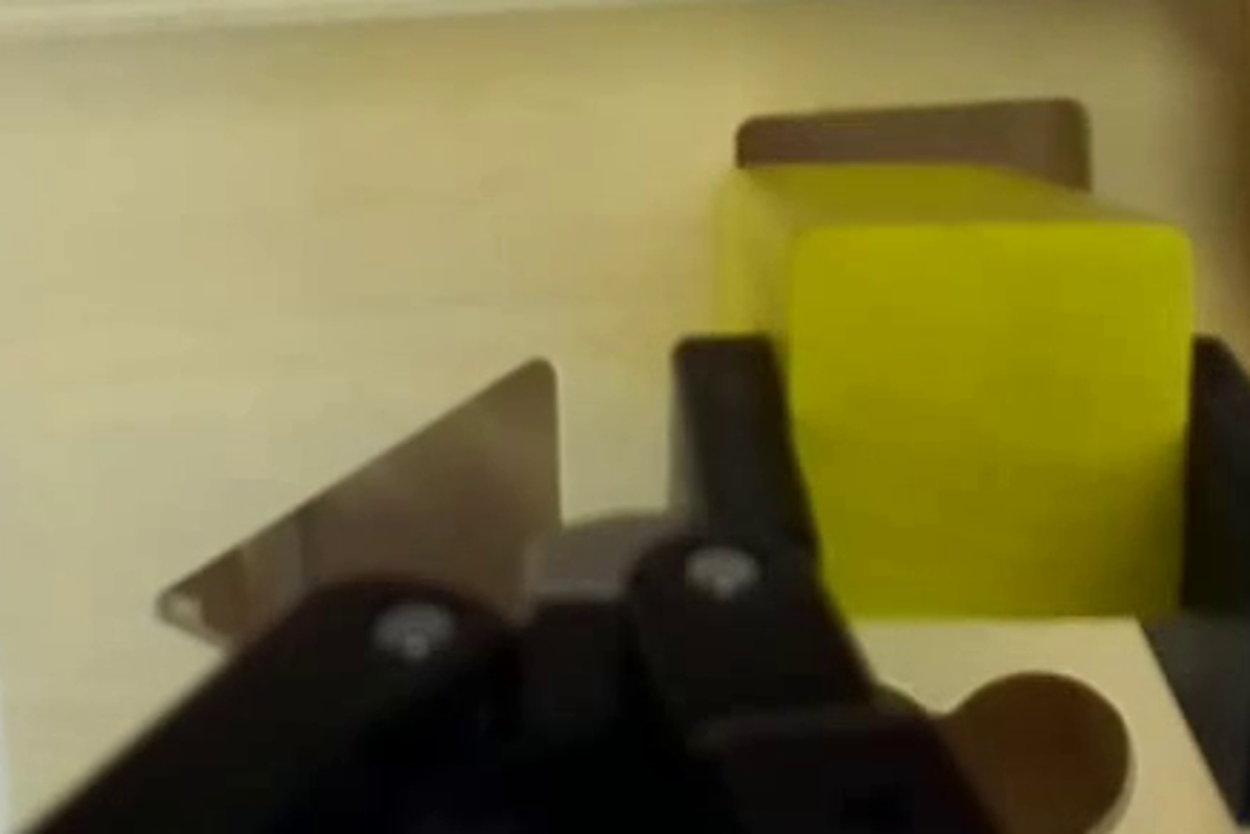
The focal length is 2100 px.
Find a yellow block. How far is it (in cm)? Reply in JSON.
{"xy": [973, 305], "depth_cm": 14.9}
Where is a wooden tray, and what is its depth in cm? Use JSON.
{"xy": [336, 141], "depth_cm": 20.1}
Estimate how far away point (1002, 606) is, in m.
0.154
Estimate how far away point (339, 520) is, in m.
0.208
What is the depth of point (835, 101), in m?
0.201
